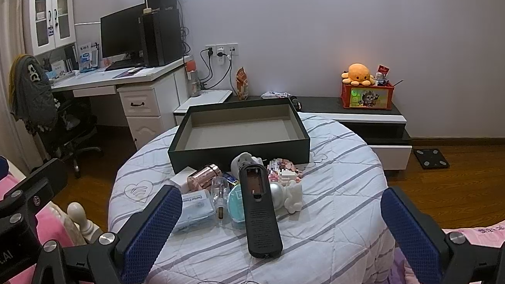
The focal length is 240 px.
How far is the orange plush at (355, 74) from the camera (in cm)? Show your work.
Physical size ≈ 19.2 cm
Edges: (341, 74), (371, 74)
Apparent size = 371 − 341 = 30 px
Depth = focal length × physical size / apparent size = 240 × 19.2 / 30 = 153.6 cm
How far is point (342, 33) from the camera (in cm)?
149.9
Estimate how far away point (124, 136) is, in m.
2.004
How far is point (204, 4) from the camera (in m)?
1.500
